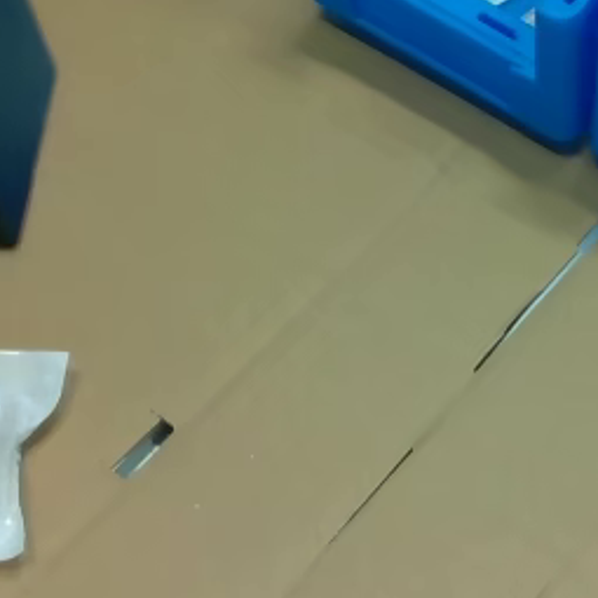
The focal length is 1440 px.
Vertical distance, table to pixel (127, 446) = 0.0 inches
